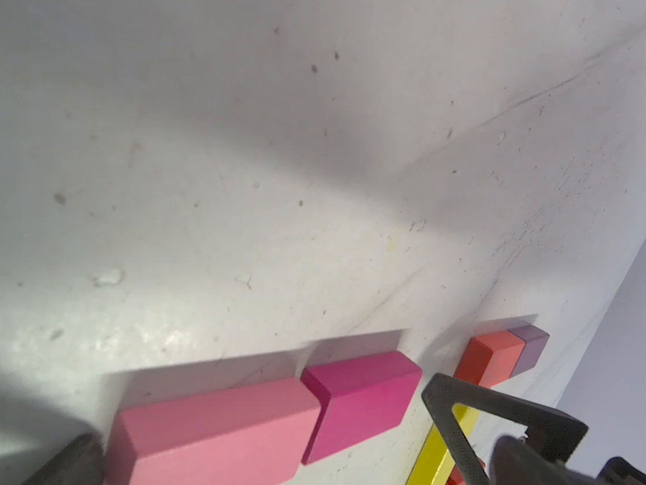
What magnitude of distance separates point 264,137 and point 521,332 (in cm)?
27.1

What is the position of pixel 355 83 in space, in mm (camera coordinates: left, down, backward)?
(-8, -39, -103)

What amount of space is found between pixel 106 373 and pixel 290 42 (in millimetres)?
82

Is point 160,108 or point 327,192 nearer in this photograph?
point 160,108

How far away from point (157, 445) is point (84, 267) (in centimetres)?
4.4

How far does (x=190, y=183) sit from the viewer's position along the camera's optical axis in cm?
8.3

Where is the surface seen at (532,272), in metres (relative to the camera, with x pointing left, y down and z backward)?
(-0.142, 0.019, -0.276)

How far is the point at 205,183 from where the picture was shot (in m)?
0.09

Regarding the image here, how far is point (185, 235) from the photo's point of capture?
8.7 centimetres

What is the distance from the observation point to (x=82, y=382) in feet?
0.28

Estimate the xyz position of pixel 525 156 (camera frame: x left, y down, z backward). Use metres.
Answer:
(-0.096, -0.039, -0.192)

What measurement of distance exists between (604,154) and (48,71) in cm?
32.5

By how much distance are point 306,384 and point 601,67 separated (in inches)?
8.48

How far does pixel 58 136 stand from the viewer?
0.06 metres

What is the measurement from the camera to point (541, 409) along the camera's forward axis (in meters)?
0.20

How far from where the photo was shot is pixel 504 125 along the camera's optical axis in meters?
0.17

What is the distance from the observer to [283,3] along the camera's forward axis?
81 mm

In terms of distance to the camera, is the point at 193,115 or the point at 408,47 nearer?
the point at 193,115

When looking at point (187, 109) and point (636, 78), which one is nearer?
point (187, 109)

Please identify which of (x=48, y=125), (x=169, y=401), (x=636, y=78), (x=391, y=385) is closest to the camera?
(x=48, y=125)

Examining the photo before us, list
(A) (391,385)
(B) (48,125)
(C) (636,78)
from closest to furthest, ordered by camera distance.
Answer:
(B) (48,125) < (A) (391,385) < (C) (636,78)

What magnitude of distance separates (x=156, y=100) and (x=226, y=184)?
0.91 inches

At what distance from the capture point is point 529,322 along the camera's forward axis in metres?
0.32
